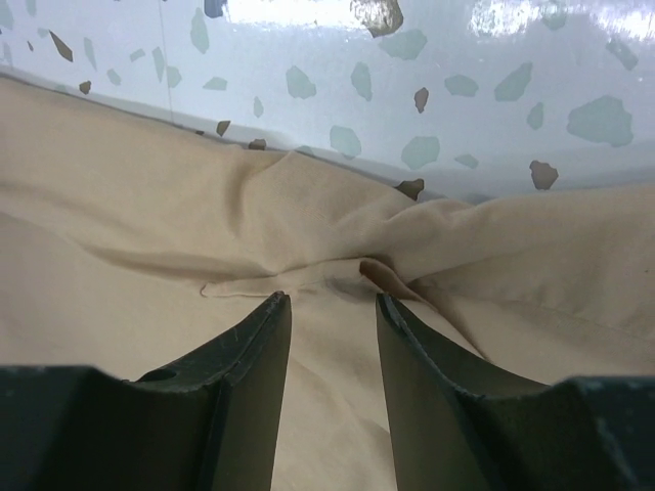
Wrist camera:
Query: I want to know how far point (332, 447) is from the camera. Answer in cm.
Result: 24cm.
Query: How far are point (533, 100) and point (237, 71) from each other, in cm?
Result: 12cm.
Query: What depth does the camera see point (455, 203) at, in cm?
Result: 14cm.
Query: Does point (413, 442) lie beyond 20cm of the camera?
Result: No.
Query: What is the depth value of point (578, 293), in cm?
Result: 14cm.
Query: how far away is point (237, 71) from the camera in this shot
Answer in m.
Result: 0.18m.
